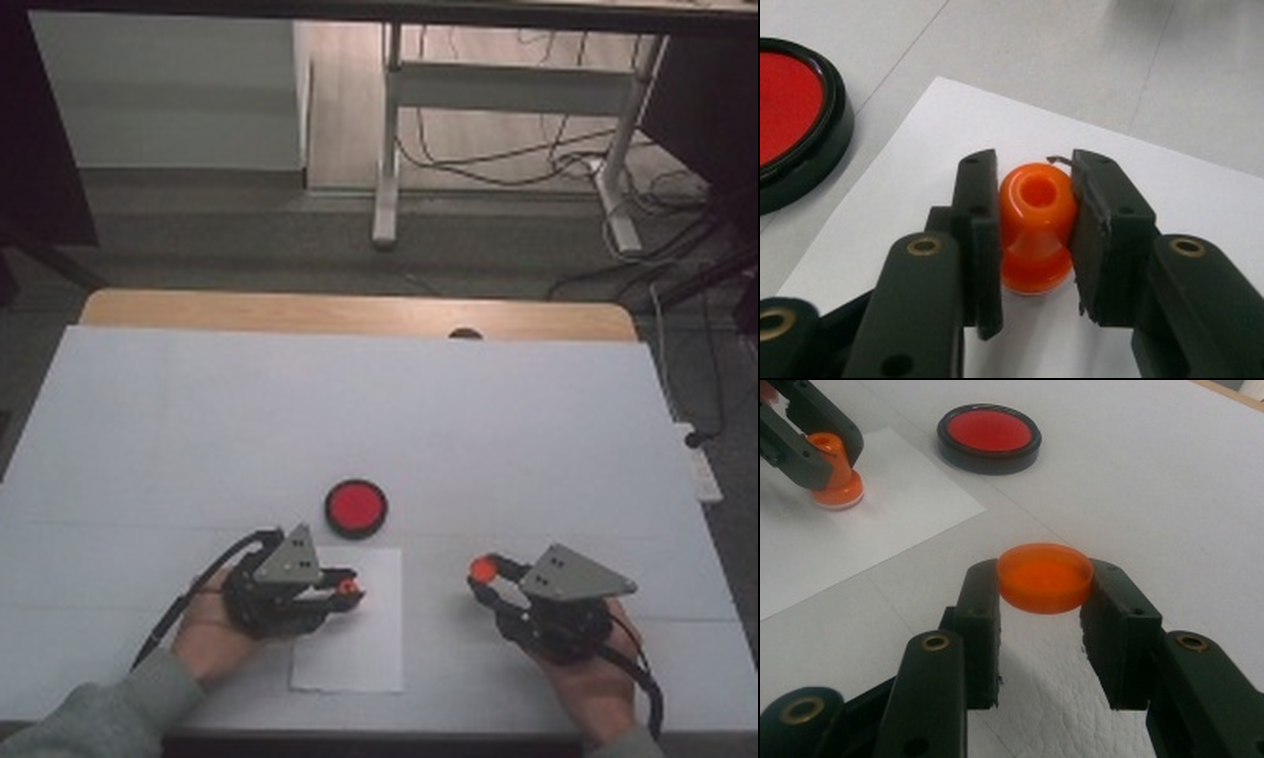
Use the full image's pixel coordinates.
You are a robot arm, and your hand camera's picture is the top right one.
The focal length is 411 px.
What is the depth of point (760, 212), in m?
0.12
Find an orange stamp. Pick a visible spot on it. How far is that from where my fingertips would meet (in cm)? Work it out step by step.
Where the fingertips would meet: pixel (1023, 209), depth: about 10.8 cm
Orange stamp: pixel (1038, 227), depth: about 9.5 cm
Ahead = object depth - fingertip depth = 9.5 - 10.8 = -1.3 cm
Right of the fingertips: about 0.3 cm
Down from the fingertips: about 0.5 cm
Straight-line distance = sqrt(ahead^2 + right^2 + down^2) = sqrt((-1.3)^2 + 0.3^2 + 0.5^2) = 1.4 cm
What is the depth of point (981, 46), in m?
0.16
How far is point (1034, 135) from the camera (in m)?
0.14
